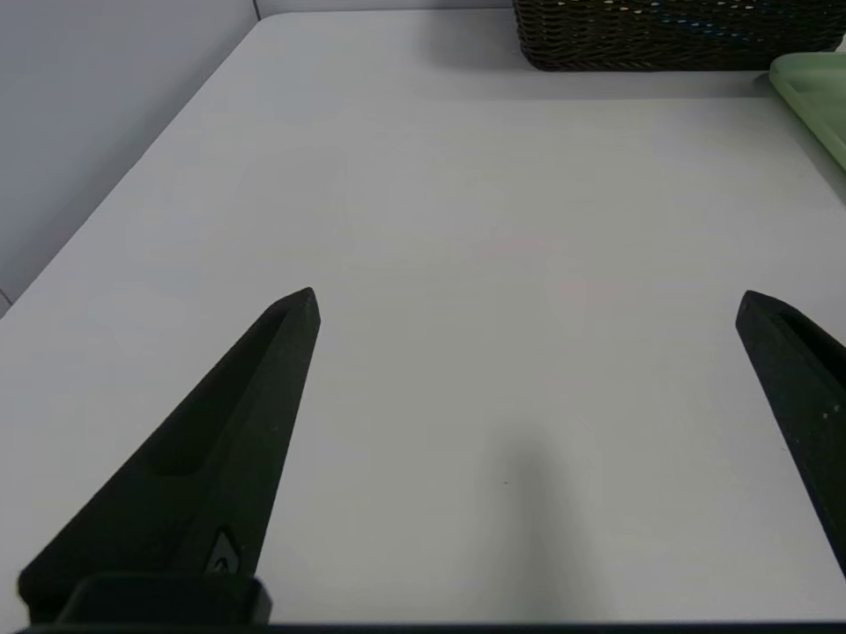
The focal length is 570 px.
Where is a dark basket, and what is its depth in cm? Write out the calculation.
Location: (578, 33)
Endpoints: (519, 35), (843, 35)
Apparent span = 843 - 519 = 324 px
True span ≈ 23.6 cm
Distance = focal length × true span / apparent span = 570 × 23.6 / 324 = 41.5 cm
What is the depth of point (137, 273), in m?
0.28
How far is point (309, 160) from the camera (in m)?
0.35
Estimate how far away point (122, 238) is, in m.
0.30
